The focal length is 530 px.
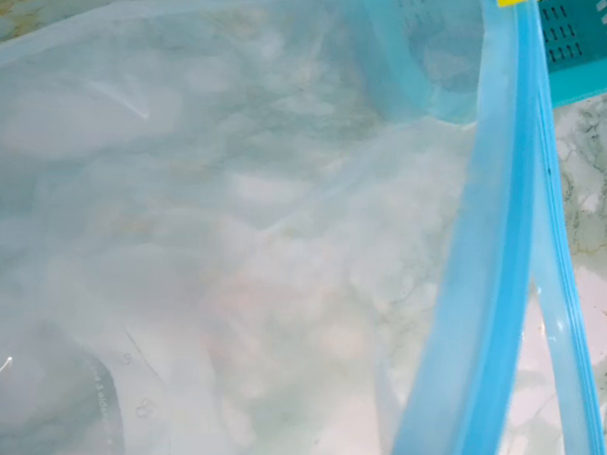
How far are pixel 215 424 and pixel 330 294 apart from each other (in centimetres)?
8.7

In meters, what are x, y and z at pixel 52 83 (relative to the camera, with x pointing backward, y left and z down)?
(-0.306, 0.127, -0.072)

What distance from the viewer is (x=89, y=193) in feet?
0.97

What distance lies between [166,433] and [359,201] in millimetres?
156

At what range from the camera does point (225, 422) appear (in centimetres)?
28.3

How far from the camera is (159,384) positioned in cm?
28.2

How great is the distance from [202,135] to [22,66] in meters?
0.09

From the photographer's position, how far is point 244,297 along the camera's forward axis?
298mm

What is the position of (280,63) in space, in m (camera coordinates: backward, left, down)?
(-0.331, 0.011, -0.095)

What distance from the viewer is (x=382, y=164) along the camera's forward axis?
12.92 inches

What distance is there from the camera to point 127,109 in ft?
1.01

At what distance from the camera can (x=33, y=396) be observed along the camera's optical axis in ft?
0.90

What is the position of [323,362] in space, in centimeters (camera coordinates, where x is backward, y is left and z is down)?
(-29.7, -1.4, 7.0)

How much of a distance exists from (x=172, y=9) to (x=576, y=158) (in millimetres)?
286

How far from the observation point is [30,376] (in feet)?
0.90

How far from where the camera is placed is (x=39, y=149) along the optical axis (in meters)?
0.30

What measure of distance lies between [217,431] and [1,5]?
23.8cm
